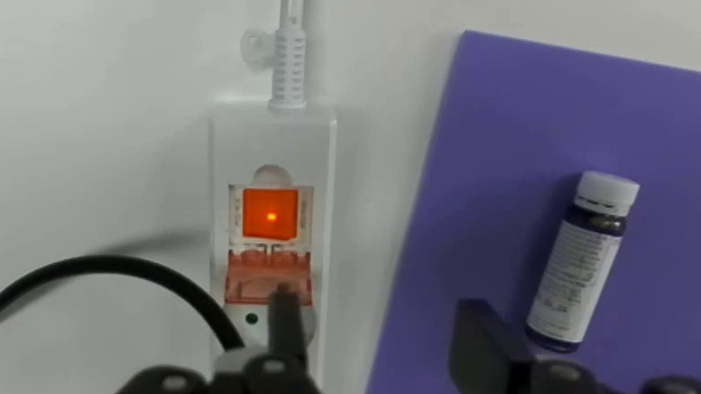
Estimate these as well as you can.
1. Along its longest axis, how long is the loose vial at (576, 273)?
1: 14.6 cm
2: 7.9 cm
2
